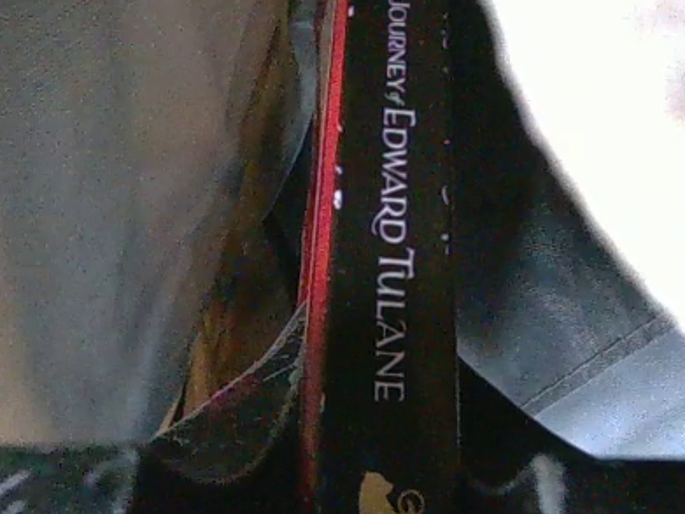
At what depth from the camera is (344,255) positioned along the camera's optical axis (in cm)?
8.7

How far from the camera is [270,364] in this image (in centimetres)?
10.8

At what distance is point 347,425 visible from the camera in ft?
0.258

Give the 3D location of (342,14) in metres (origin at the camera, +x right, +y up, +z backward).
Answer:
(0.000, 0.037, -0.103)

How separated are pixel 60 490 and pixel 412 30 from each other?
3.34 inches

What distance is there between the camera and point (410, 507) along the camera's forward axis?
76 millimetres

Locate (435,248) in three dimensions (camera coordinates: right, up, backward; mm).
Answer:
(12, 1, -88)

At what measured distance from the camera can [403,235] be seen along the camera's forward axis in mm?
89

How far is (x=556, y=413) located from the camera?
0.150 meters

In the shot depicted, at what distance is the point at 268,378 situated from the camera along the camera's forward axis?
101 mm

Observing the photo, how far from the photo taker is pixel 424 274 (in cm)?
8.7

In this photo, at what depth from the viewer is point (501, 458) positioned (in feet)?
0.241

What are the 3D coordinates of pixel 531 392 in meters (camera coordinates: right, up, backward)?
(0.043, -0.030, -0.154)
